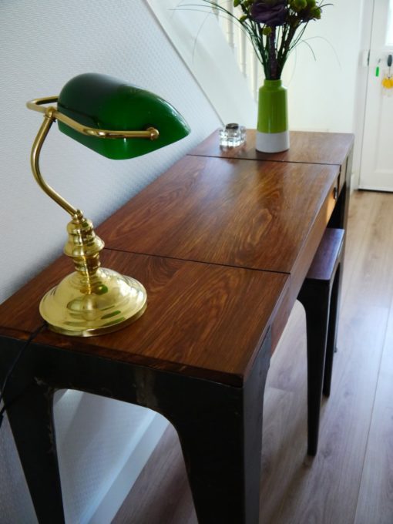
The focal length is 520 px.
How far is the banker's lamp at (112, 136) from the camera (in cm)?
72.9
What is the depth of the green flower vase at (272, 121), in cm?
147.6
